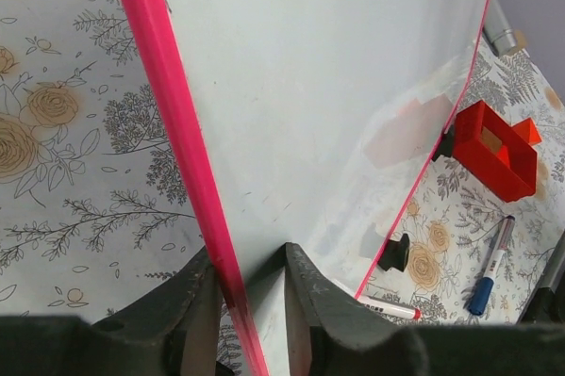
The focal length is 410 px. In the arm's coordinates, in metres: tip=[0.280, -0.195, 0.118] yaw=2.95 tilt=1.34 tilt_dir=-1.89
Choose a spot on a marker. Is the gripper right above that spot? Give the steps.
Marker: at (484, 286)
Spot straight below the gripper: (251, 252)
Gap right in the image ≈ 0.290 m
Gap up in the image ≈ 0.039 m (measured in the arm's xy plane; from this camera angle, the point appears below the landing spot)
Image right, in the arm's axes = (cos(yaw), sin(yaw)) = (cos(2.95), sin(2.95)) = (-0.982, 0.190)
Image up, in the arm's axes = (-sin(yaw), cos(yaw)) = (-0.190, -0.982)
Move = gap right × image right + gap up × image up = 0.290 × (-0.982, 0.190) + 0.039 × (-0.190, -0.982) = (-0.292, 0.017) m
Target = tip + move = (0.280, -0.195) + (-0.292, 0.017) = (-0.012, -0.178) m
Length of the move = √((-0.292)² + 0.017²) = 0.292 m
Lined up (within 0.02 m)? 0.292 ≥ 0.02, so no
